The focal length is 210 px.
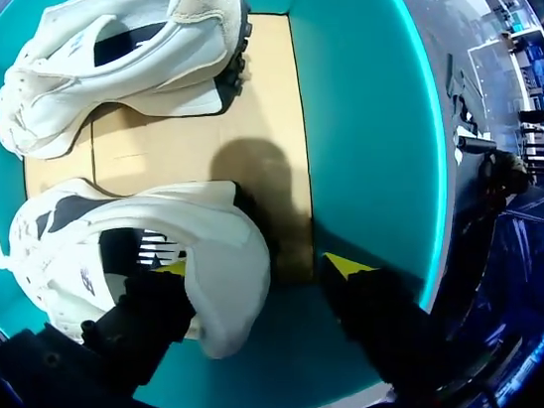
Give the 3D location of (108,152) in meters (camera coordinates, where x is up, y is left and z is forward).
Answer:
(0.044, 0.153, 0.149)

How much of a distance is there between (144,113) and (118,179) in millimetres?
67

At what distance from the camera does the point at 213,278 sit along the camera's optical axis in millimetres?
76

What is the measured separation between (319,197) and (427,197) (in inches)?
4.34

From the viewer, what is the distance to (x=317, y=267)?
0.200 m

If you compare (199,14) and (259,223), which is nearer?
(199,14)

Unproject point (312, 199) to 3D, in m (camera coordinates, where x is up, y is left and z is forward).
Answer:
(0.004, -0.037, 0.191)

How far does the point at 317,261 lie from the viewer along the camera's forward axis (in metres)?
0.195

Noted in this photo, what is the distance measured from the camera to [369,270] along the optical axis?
8.8 cm

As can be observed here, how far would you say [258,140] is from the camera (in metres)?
0.174

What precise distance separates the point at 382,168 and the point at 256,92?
0.423 ft

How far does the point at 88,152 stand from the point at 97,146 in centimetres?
1.3

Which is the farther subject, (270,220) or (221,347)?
(270,220)

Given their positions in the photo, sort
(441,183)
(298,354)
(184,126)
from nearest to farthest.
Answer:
(441,183) < (298,354) < (184,126)

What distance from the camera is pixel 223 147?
17.0cm

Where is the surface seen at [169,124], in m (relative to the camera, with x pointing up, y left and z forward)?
(0.067, 0.089, 0.157)

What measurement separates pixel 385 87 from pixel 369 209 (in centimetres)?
6.4

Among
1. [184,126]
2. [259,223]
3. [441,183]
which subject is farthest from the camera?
[259,223]

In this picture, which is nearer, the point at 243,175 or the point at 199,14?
the point at 199,14

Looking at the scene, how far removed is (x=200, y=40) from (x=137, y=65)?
3.4 centimetres

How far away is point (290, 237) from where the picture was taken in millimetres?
196

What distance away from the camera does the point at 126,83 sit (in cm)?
7.8

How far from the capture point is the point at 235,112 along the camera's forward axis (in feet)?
0.543
